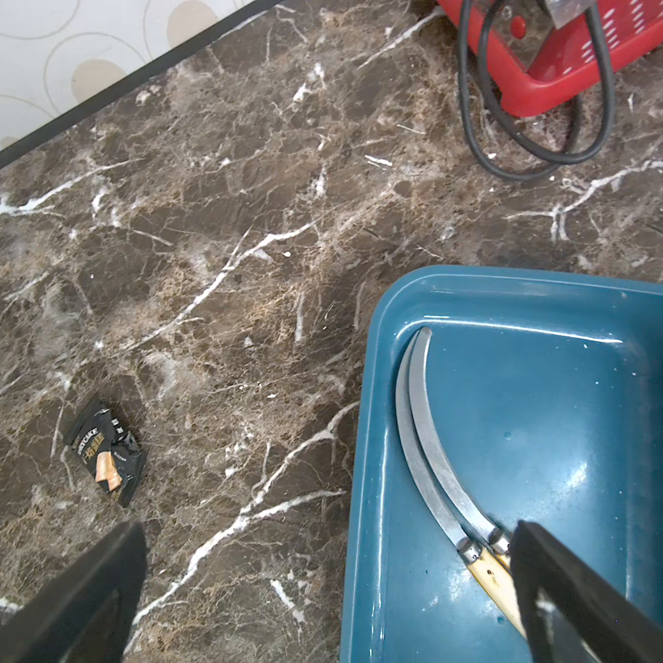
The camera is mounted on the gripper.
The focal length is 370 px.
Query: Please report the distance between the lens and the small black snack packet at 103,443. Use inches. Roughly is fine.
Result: It's about 12in away.
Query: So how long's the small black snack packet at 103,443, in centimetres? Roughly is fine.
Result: 8cm end to end.
